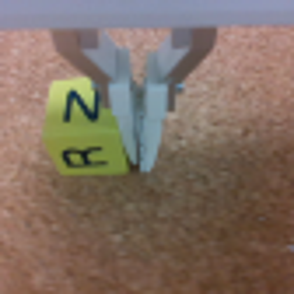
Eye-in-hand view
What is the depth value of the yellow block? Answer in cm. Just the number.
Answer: 15.7
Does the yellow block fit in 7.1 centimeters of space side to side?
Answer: Yes.
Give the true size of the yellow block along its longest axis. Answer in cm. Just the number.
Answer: 4.5
